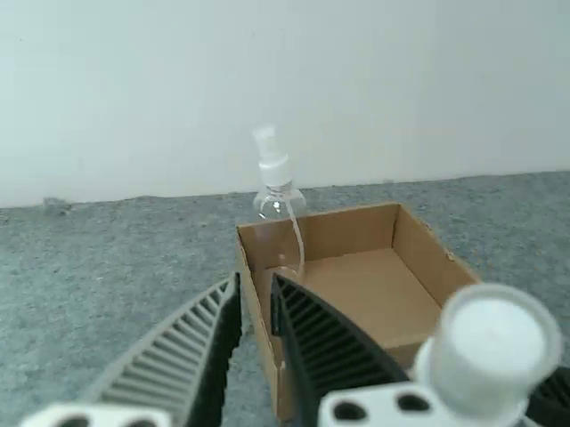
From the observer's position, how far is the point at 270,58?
0.515 m

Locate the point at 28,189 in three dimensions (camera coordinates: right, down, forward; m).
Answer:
(-0.387, -0.040, 0.609)

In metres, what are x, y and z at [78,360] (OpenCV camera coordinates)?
(-0.196, 0.138, 0.386)

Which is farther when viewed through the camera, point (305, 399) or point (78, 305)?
point (78, 305)

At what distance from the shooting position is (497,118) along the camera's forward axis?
1.873 feet

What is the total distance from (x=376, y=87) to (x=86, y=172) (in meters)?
0.433

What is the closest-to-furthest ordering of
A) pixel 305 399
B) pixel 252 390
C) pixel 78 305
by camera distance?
1. pixel 305 399
2. pixel 252 390
3. pixel 78 305

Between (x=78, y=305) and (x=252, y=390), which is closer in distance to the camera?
(x=252, y=390)

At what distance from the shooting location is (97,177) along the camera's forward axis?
23.76 inches

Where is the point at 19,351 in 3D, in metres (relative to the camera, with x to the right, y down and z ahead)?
(-0.260, 0.133, 0.393)

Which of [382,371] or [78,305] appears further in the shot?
[78,305]

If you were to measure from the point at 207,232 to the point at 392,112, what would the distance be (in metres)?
0.304

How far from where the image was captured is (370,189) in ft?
2.027

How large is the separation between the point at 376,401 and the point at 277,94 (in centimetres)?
51.4

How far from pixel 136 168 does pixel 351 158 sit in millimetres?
322

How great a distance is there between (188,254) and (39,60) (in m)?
0.306

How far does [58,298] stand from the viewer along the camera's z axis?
442 mm

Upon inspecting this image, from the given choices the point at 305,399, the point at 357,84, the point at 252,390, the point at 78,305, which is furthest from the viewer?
the point at 357,84

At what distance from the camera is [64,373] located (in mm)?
377

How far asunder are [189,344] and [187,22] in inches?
18.96

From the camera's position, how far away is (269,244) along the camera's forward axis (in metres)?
0.444

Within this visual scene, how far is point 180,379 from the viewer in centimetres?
8.5

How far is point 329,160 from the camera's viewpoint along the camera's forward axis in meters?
0.607
